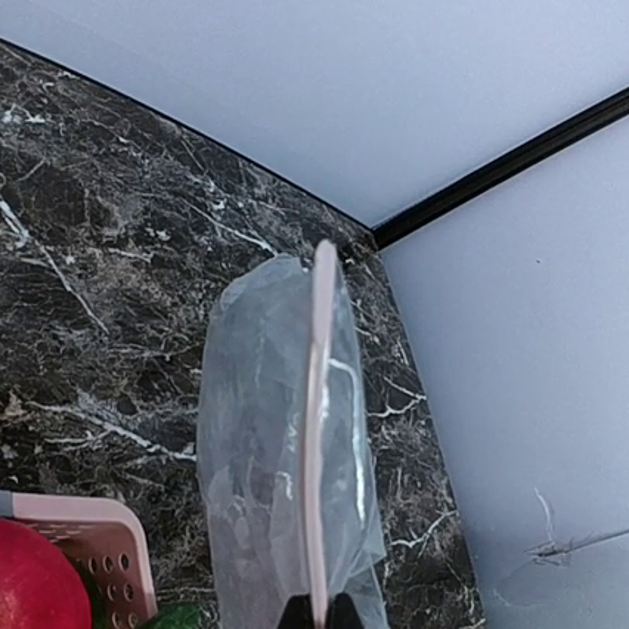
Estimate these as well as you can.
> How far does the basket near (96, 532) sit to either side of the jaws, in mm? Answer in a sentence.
Measured sideways from the fingers, the position of the basket near (96, 532) is 106 mm left.
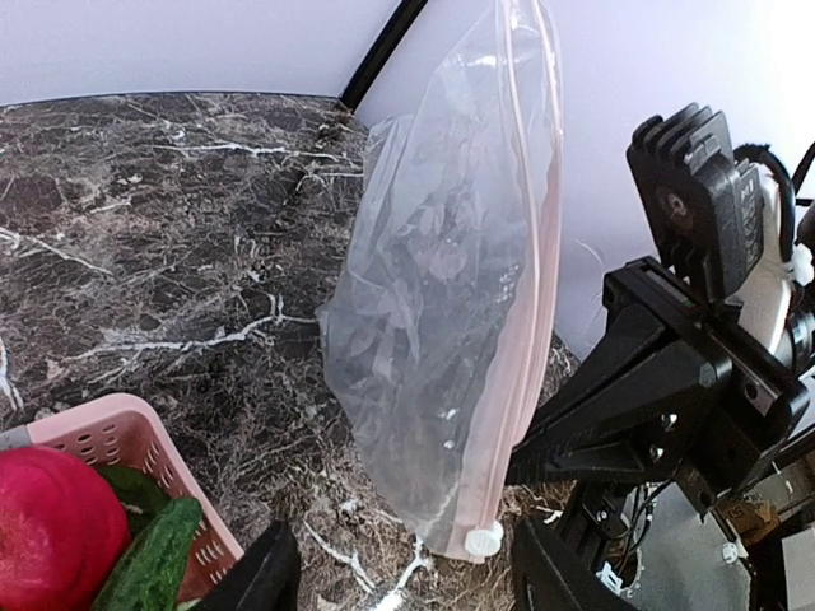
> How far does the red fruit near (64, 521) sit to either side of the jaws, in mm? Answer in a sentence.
Measured sideways from the fingers, the position of the red fruit near (64, 521) is 121 mm left.
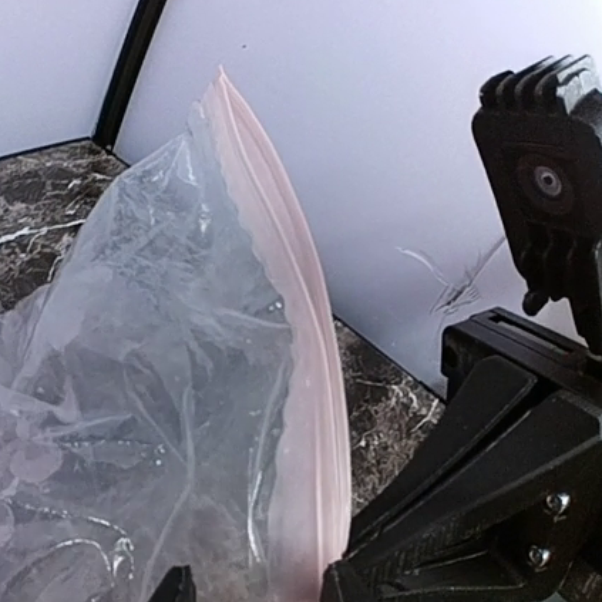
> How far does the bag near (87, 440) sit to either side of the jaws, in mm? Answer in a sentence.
Measured sideways from the fingers, the position of the bag near (87, 440) is 123 mm left.
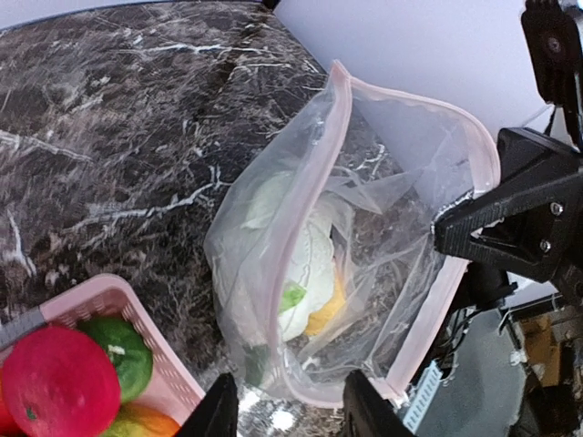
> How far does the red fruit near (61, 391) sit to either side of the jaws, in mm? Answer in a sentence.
Measured sideways from the fingers, the position of the red fruit near (61, 391) is 120 mm left.
